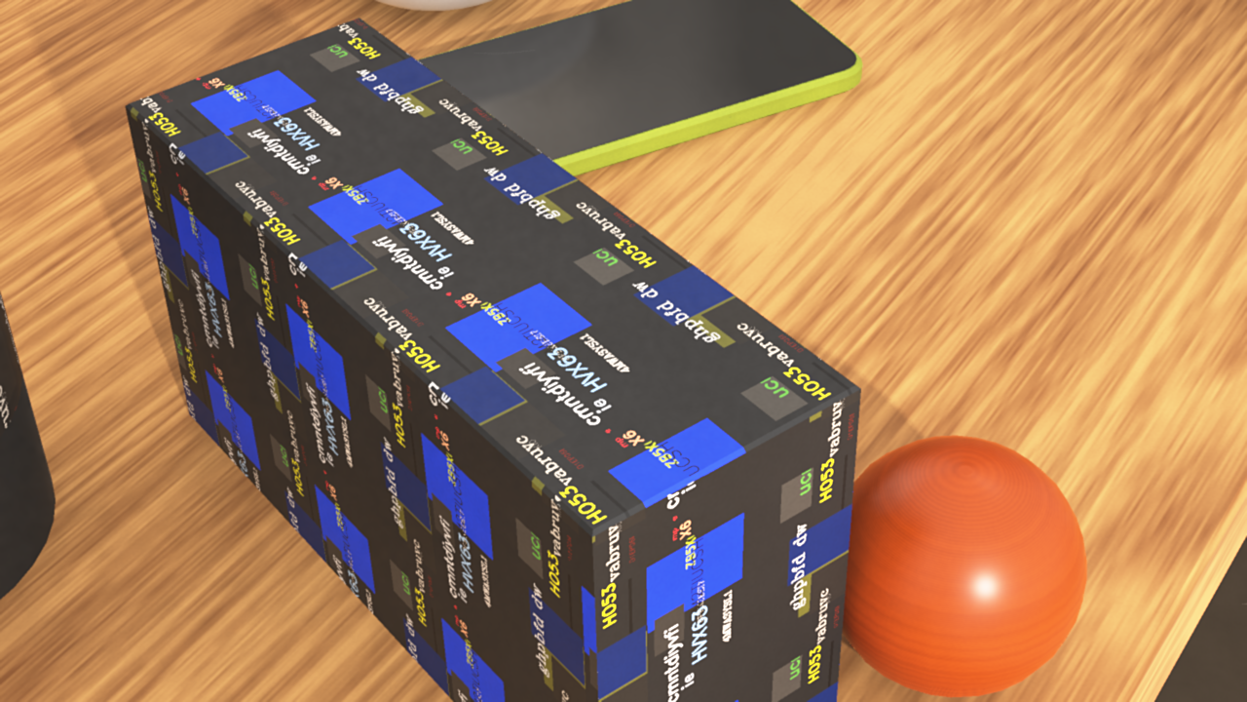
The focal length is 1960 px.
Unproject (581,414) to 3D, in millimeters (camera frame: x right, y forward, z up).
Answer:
(-8, 366, -12)

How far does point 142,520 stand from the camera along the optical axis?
0.485 m

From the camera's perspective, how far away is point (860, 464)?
0.496 m

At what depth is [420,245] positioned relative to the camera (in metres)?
0.408

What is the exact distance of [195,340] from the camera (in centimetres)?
48.4

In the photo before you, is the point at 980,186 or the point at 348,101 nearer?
the point at 348,101

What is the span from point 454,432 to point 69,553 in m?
0.149

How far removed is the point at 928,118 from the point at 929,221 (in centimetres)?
5.6

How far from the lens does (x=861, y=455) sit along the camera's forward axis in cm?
49.8

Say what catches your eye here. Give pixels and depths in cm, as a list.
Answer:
- box (495, 390): 37.2 cm
- phone (649, 75): 62.7 cm

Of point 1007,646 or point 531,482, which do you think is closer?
point 531,482

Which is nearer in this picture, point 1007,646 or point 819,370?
point 819,370

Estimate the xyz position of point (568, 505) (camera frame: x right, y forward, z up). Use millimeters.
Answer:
(-10, 347, -27)

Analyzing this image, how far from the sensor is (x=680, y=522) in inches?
14.04

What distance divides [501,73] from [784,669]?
28.0 cm

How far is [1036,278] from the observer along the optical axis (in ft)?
1.819

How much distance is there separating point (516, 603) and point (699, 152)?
0.254 meters

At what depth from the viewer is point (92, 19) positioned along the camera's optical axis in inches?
26.64
